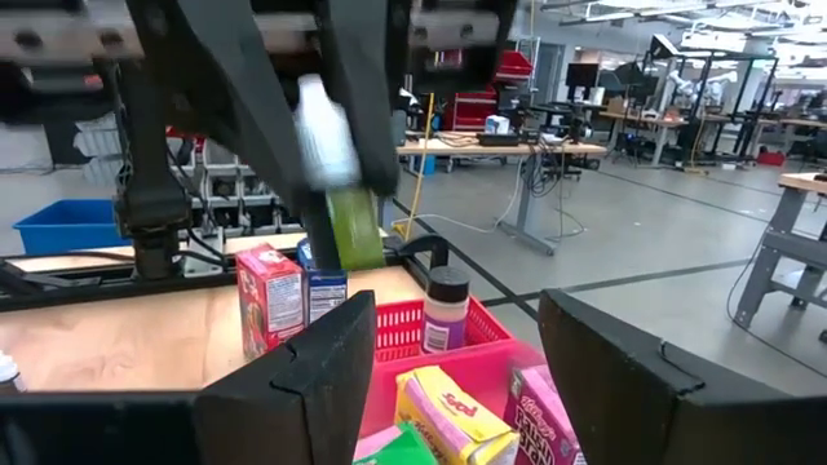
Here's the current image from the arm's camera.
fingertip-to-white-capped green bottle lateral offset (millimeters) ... left by 28
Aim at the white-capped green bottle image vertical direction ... up
